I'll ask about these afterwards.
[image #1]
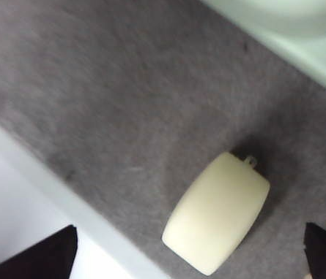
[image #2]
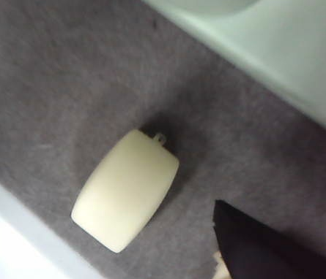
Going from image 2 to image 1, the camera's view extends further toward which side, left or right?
Left.

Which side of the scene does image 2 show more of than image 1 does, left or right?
Right.

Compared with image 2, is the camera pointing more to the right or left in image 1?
Left.

